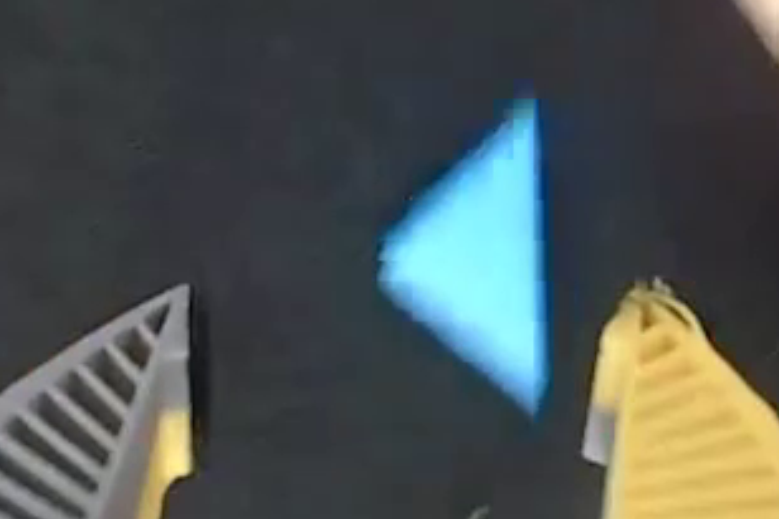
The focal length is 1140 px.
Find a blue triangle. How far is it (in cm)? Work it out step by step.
Location: (461, 262)
Opposite edges: (379, 262), (541, 255)
Size in the image = sqrt((541 - 379)^2 + (262 - 255)^2) = 162 px
Actual size: about 2.7 cm
Depth = focal length * actual size / size in the image = 1140 * 2.7 / 162 = 19.0 cm
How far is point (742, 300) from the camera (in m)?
0.187
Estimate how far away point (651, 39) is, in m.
0.178
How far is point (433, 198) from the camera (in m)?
0.193
